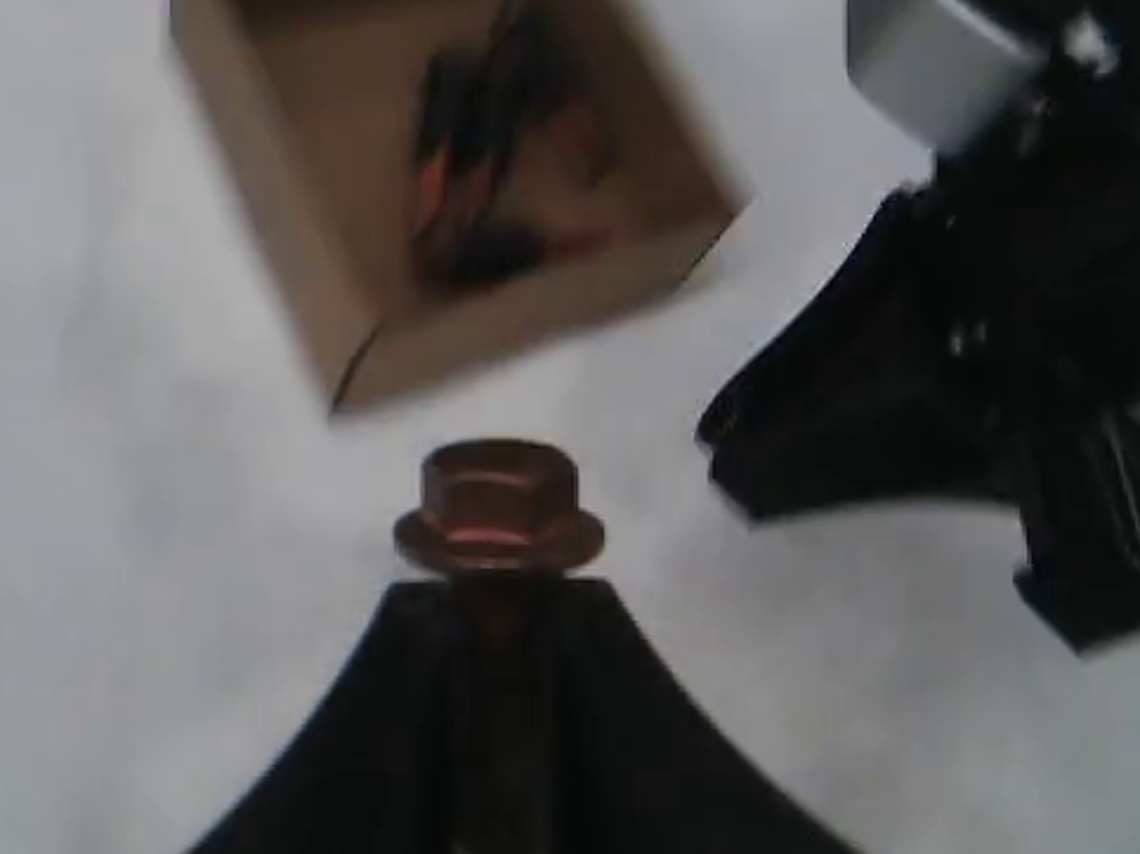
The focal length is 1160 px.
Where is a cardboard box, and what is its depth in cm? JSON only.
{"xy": [322, 279], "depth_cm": 37.6}
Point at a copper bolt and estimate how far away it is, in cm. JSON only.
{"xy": [501, 513], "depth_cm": 10.5}
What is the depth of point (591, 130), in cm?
45.4
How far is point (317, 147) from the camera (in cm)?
43.9
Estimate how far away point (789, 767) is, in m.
0.369
